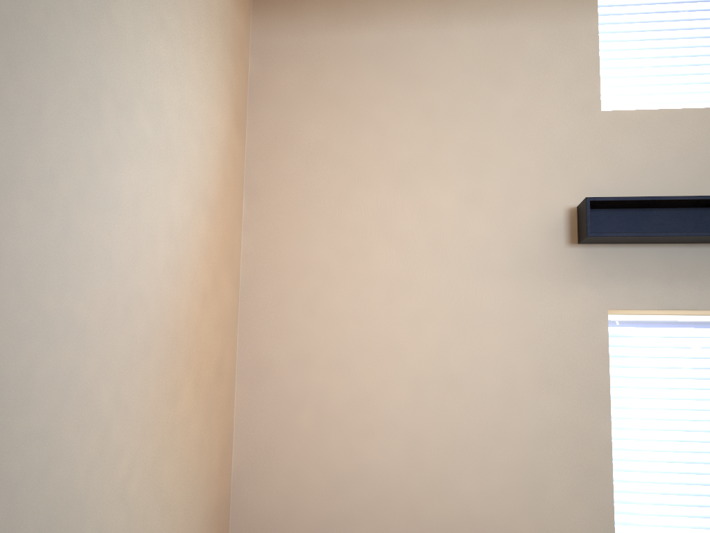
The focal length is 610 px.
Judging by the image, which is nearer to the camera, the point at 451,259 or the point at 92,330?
the point at 92,330

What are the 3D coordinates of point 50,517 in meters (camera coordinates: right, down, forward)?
(-0.91, 0.70, 1.84)

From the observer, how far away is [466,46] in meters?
3.66

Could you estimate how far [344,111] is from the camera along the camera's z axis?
371cm

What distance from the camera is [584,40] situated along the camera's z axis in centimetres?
358

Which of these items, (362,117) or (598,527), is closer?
(598,527)

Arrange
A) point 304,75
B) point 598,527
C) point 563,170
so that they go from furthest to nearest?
point 304,75 → point 563,170 → point 598,527

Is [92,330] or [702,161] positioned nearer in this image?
[92,330]

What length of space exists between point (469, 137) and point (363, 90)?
27.6 inches

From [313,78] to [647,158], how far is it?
200 centimetres

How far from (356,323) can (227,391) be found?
82 centimetres

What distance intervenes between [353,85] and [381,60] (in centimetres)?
23

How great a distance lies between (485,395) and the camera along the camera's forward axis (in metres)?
3.40

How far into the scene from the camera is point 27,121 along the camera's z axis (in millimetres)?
1728

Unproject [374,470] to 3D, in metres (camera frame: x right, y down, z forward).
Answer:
(0.11, 1.05, 3.42)

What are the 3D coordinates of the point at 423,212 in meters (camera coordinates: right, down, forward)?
(0.40, -0.41, 3.57)

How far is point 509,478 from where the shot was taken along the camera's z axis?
10.9 ft

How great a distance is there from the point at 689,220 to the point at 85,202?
3022mm

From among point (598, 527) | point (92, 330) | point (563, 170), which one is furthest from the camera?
point (563, 170)

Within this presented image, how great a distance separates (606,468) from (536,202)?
4.90ft

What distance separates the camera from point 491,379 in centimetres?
340

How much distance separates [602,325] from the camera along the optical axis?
133 inches

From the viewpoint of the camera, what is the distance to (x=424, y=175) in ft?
11.8
